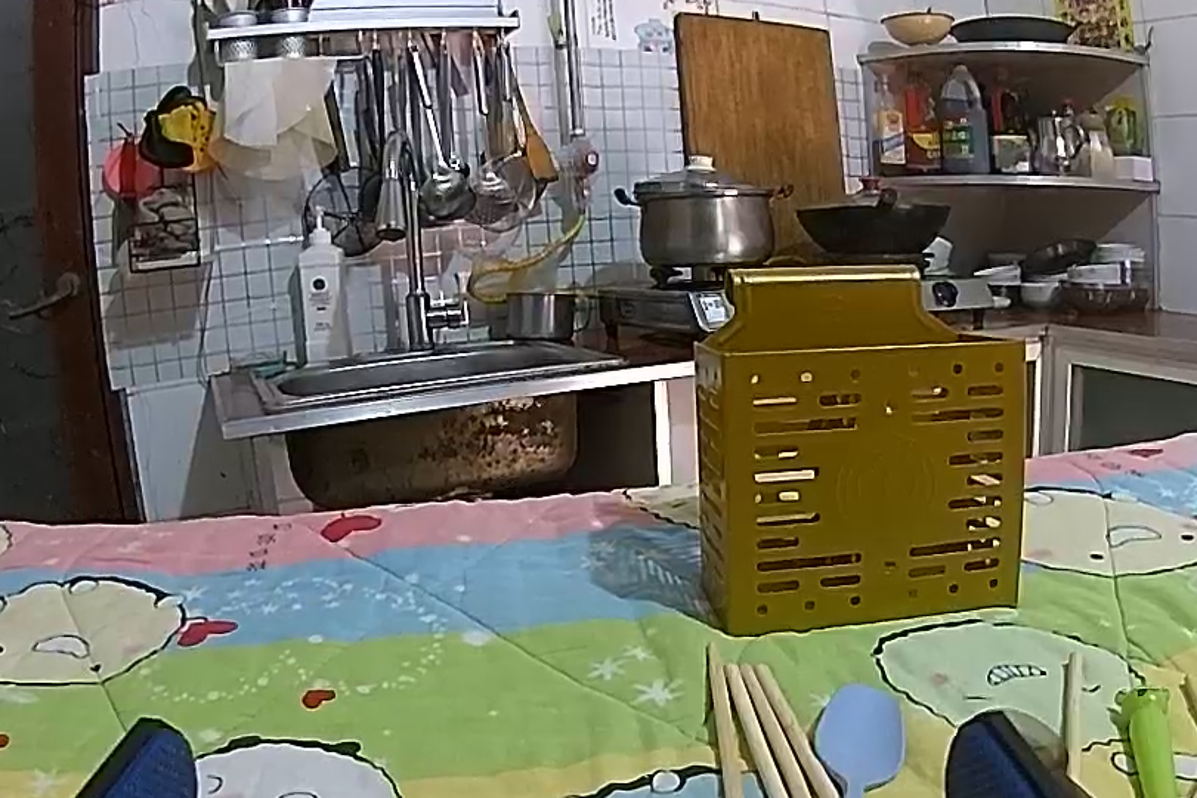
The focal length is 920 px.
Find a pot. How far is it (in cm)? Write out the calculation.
Location: (701, 220)
Opposite edges: (641, 214), (771, 211)
Size in pixels = √((771 - 641)² + (214 - 211)²) = 130 px
Real size ≈ 23.0 cm
Distance = focal length · real size / size in pixels = 920 · 23.0 / 130 = 162.8 cm
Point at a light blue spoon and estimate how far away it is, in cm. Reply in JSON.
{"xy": [857, 741], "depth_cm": 29.7}
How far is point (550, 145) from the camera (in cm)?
174.9
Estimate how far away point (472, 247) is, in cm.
172.0
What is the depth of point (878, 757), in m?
0.291
